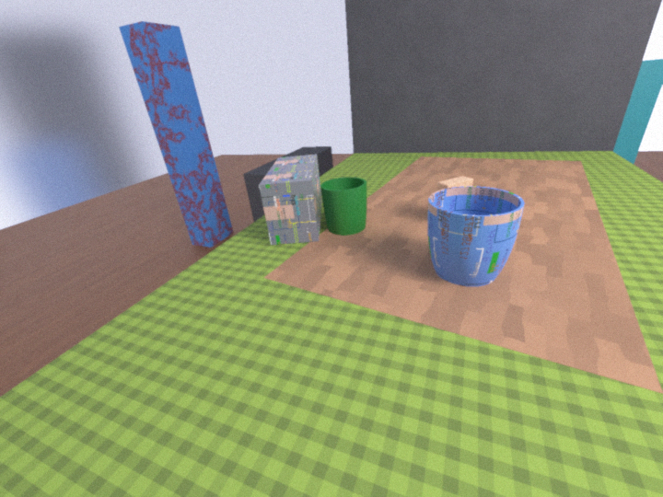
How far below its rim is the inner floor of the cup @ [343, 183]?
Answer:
6.2 cm.
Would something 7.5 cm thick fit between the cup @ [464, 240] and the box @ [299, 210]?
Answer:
Yes.
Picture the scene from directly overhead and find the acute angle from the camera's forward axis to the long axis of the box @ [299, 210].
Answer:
3 deg.
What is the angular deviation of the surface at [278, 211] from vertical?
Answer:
0 deg.
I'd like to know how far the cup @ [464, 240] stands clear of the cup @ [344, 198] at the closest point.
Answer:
11.7 cm.
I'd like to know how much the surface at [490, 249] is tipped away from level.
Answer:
86 deg.
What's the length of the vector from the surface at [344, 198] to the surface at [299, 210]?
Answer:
6.5 cm.
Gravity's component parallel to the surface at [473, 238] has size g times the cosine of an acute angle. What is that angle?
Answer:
2 deg.
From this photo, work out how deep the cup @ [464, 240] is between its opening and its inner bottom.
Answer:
8.3 cm.
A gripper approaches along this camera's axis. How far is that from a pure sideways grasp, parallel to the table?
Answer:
28 deg.
